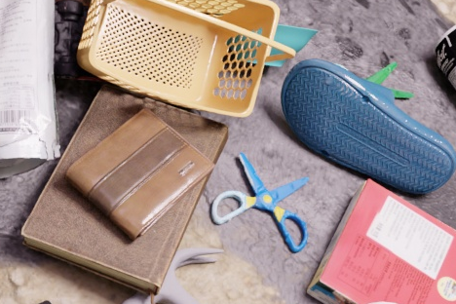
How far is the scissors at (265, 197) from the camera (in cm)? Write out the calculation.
Opposite edges: (210, 203), (308, 239)
Physical size across the view ≈ 11.1 cm
Apparent size = √((308 - 210)² + (239 - 203)²) = 104 px
Focal length ≈ 890 px
Depth = focal length · physical size / apparent size = 890 · 11.1 / 104 = 95.0 cm
